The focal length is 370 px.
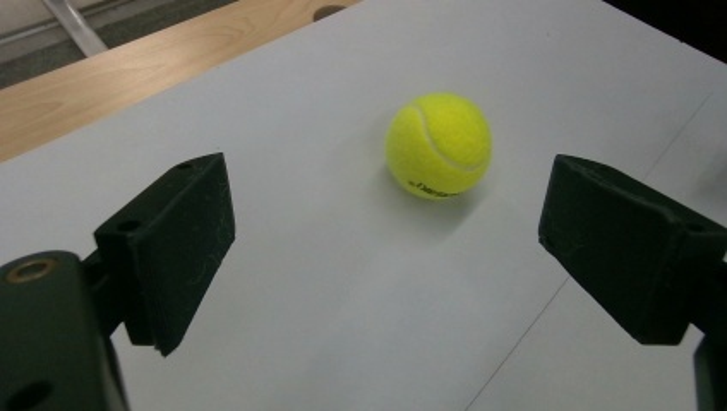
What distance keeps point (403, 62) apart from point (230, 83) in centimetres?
14.9

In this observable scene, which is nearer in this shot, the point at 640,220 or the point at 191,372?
the point at 640,220

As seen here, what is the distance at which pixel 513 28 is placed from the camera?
14.69 inches

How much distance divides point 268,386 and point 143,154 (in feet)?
0.576

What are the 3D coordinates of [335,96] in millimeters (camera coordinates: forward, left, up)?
(297, 21, 87)

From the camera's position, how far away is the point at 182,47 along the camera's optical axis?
1.132ft

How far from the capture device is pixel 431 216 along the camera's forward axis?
0.245 m

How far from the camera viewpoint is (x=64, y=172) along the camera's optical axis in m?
0.240

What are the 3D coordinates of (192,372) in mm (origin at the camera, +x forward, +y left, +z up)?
(182, 83, -83)

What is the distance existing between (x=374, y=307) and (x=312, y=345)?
39mm

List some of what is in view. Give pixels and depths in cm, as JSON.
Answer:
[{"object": "ball", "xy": [439, 146], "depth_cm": 20.7}]

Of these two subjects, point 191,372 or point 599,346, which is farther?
point 599,346

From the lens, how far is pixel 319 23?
1.142ft

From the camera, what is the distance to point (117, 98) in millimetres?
305

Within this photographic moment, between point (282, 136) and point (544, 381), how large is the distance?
0.739 ft

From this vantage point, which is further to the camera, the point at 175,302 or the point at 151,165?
the point at 151,165

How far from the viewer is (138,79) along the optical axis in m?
0.318

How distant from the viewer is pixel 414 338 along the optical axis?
202 mm
